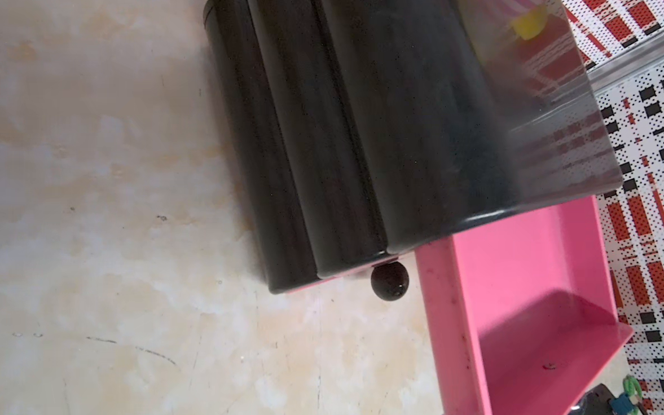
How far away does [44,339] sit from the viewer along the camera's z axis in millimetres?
193

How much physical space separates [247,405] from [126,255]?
113mm

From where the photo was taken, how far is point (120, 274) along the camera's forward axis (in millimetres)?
221

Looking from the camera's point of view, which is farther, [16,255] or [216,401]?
[216,401]

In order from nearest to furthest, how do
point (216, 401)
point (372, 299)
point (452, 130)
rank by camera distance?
point (452, 130)
point (216, 401)
point (372, 299)

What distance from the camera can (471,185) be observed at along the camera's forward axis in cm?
13.9

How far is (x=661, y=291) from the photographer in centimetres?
61.8

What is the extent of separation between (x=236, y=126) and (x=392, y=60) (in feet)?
0.45

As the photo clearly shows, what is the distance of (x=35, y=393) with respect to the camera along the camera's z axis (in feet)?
0.61

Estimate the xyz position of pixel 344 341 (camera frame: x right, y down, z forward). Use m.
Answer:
(0.011, 0.099, 0.291)

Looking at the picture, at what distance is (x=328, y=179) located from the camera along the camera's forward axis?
19.7 cm

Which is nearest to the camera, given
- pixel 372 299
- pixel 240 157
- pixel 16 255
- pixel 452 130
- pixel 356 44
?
pixel 452 130

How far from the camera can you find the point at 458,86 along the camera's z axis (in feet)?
0.48

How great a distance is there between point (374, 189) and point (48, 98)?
0.646 ft

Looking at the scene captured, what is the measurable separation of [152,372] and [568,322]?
0.853 feet

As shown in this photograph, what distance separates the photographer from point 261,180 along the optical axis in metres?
0.24

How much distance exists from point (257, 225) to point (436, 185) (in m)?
0.14

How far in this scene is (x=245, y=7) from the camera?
0.25 metres

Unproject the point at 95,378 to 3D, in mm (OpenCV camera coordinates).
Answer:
(-122, 84, 199)

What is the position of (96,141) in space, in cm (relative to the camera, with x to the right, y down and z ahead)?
(-13.9, -3.6, 23.7)

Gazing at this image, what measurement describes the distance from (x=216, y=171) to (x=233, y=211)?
1.13 inches

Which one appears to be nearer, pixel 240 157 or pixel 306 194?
pixel 306 194

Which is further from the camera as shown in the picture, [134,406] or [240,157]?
[240,157]
